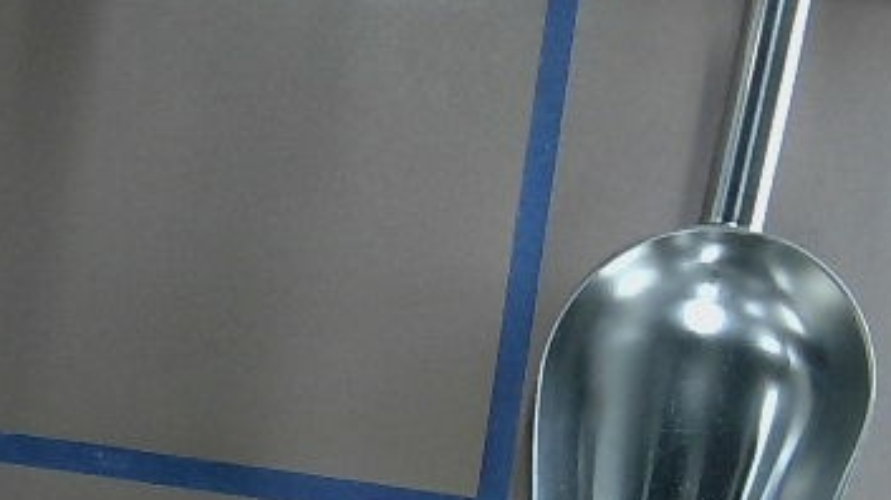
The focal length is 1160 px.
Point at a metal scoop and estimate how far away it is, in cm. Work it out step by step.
Pixel: (702, 458)
Edge pixels: (606, 261), (872, 350)
Size in pixels = √((872 − 606)² + (350 − 261)²) = 280 px
True size ≈ 8.3 cm
Distance from the camera = focal length × true size / size in pixels = 1160 × 8.3 / 280 = 34.4 cm
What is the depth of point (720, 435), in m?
0.35
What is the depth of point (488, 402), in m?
0.38
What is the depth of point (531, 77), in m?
0.38
